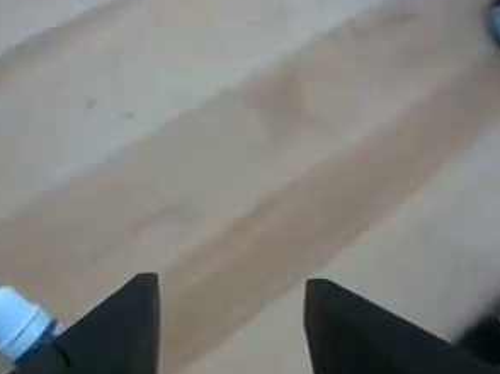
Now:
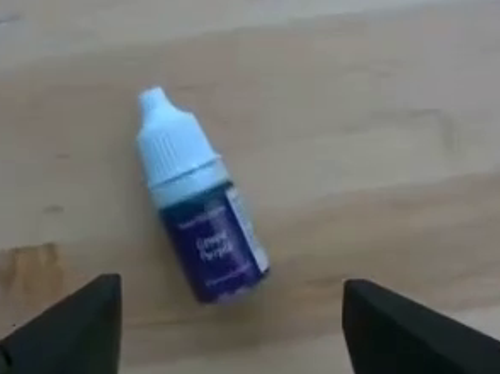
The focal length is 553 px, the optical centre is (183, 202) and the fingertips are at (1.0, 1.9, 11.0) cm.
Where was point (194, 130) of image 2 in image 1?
[14, 297]
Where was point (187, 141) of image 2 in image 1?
[14, 309]
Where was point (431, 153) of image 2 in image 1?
[178, 234]
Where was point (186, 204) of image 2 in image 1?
[29, 351]
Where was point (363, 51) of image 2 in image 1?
[108, 188]
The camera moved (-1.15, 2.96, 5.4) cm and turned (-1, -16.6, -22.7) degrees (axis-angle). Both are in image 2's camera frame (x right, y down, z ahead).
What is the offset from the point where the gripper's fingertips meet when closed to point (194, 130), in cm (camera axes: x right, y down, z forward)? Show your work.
Match in image 1: (14, 297)
Lens distortion: small
With the camera's turn undone = (14, 297) rotated by (1, 16.6, 22.7) degrees = (155, 244)
Parallax in y = 244 − 130 = 114 px
Pixels from centre = 244 − 202 = 42 px
Depth = (focal length × move down − pixels from centre × move ahead) ÷ parallax = (553 × 2.96 − 42 × 5.4) ÷ 114 = (1636.88 − 226.8) ÷ 114 = 1410.08 ÷ 114 = 12.4 cm
Right of the camera = (x − centre x) × depth ÷ focal length = (194 − 183) × 12.4 ÷ 553 = 0.2 cm
Down from the camera = (y − centre y) × depth ÷ focal length = (130 − 202) × 12.4 ÷ 553 = -1.6 cm
Offset = (right, down, depth) − fingertips = (0.2, -1.6, 12.4) − (1.0, 1.9, 11.0) = (-0.8, -3.5, 1.4) cm
Would the fingertips close on that exact spot? no
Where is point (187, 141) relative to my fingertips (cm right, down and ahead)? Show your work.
Match in image 1: (14, 309)
Lens distortion: small
With the camera's turn undone = (14, 309) rotated by (1, 16.6, 22.7) degrees = (151, 255)
Parallax in y = 255 − 141 = 114 px
Pixels from centre = 255 − 202 = 53 px
Depth = (focal length × move down − pixels from centre × move ahead) ÷ parallax = (553 × 2.96 − 53 × 5.4) ÷ 114 = (1636.88 − 286.2) ÷ 114 = 1350.68 ÷ 114 = 11.8 cm
Right of the camera = (x − centre x) × depth ÷ focal length = (187 − 183) × 11.8 ÷ 553 = 0.1 cm
Down from the camera = (y − centre y) × depth ÷ focal length = (141 − 202) × 11.8 ÷ 553 = -1.3 cm
Offset = (right, down, depth) − fingertips = (0.1, -1.3, 11.8) − (1.0, 1.9, 11.0) = (-0.9, -3.2, 0.8) cm
Would the fingertips close on that exact spot? no
